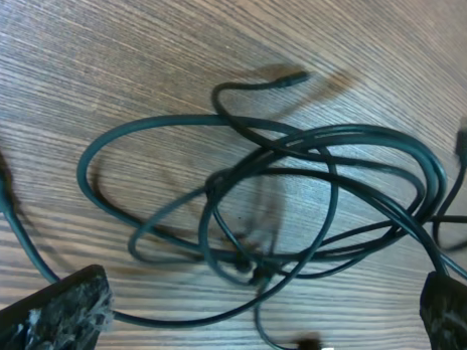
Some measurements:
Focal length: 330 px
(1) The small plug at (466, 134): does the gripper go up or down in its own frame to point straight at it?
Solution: down
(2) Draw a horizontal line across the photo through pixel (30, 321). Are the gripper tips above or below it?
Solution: above
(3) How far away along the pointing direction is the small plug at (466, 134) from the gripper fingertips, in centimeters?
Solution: roughly 21.3 cm
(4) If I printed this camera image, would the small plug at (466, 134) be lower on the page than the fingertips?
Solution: no
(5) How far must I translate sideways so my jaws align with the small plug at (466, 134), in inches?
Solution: 7.2 in right
